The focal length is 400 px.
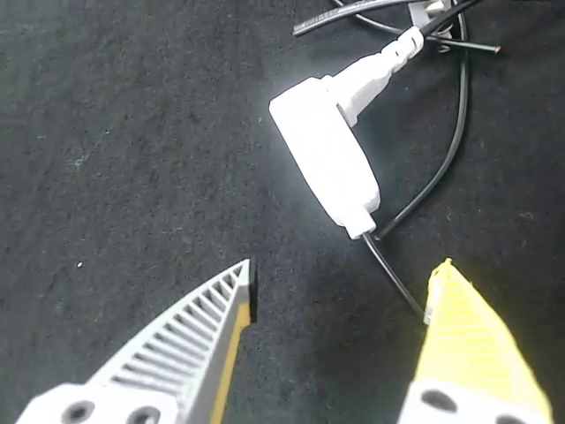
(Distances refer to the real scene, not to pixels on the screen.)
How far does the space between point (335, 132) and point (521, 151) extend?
69 mm

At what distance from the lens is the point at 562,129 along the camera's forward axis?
0.475 ft

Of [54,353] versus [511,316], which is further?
[54,353]

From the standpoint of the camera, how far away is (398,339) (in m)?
0.14

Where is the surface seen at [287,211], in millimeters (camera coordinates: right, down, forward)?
(6, 2, 162)

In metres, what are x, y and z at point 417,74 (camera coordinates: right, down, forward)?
(0.058, -0.054, 0.164)

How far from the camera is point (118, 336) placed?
165 mm

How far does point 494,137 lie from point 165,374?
138mm

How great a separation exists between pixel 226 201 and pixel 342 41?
0.09 metres

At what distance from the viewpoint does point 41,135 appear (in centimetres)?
20.4

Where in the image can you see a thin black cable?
(387, 268)

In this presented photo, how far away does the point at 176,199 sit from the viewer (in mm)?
176

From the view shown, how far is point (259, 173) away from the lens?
169 mm

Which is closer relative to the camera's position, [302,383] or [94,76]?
[302,383]

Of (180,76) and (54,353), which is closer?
(54,353)

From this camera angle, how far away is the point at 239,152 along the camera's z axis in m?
0.17

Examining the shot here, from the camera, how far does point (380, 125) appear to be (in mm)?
162

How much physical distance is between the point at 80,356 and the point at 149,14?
0.17 meters
